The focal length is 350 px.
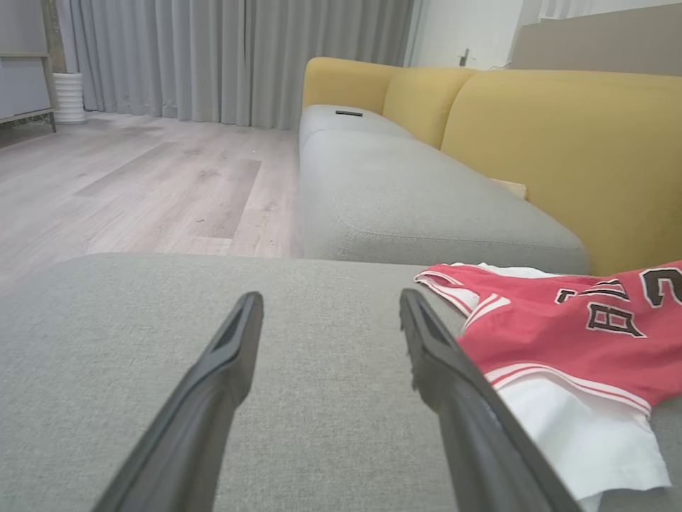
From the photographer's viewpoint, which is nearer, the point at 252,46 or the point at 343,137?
the point at 343,137

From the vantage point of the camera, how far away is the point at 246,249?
1.19 m

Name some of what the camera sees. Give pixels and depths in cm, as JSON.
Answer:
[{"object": "garment", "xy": [585, 334], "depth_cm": 28.5}]

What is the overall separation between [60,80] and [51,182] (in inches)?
59.23

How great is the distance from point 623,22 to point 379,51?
2578 millimetres

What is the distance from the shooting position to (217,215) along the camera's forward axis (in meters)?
1.43

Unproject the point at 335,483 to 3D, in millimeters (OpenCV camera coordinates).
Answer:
(-3, 127, 186)

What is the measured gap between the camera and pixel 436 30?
2.60 meters

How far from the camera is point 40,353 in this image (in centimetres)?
24.2

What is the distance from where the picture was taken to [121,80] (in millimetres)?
3164

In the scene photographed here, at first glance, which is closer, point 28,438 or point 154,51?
point 28,438

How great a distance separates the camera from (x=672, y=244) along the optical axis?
65.6 centimetres

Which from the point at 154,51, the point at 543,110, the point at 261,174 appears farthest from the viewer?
the point at 154,51

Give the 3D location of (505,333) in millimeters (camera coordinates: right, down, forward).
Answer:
(127, 61, 270)

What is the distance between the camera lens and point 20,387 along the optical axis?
215 millimetres

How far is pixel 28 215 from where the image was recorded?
1203 mm

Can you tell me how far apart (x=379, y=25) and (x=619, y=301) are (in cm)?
364.3

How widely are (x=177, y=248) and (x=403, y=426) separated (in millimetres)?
1092
